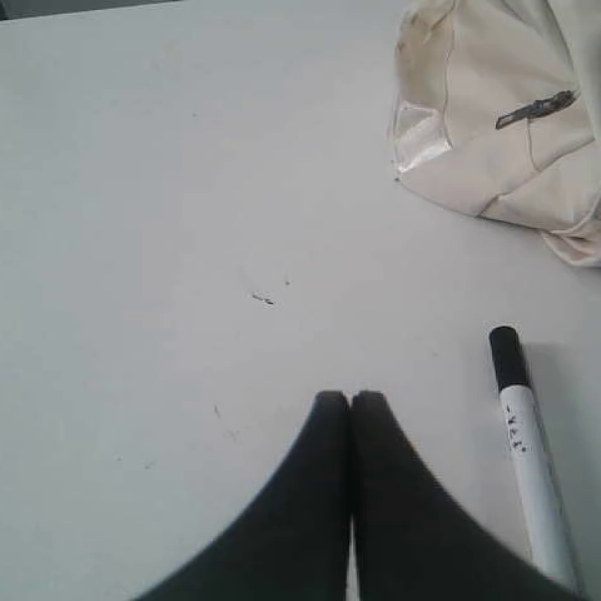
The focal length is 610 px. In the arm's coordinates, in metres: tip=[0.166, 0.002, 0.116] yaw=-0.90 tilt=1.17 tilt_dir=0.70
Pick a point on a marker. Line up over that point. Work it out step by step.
Marker: at (530, 470)
Going straight down, the gripper lands: below the image
Error right in the image ≈ 0.061 m
Error up in the image ≈ 0.048 m
Image right, in the arm's axes = (cos(yaw), sin(yaw)) = (cos(-0.90), sin(-0.90)) = (0.622, -0.783)
Image up, in the arm's axes = (-sin(yaw), cos(yaw)) = (0.783, 0.622)
Move = error right · image right + error up · image up = 0.061 · (0.622, -0.783) + 0.048 · (0.783, 0.622) = (0.076, -0.018) m
Goal = tip + move = (0.166, 0.002) + (0.076, -0.018) = (0.242, -0.016) m
Distance to move = √(0.076² + (-0.018)²) = 0.078 m
Lined up already (within 0.02 m)? 0.078 ≥ 0.02, so no
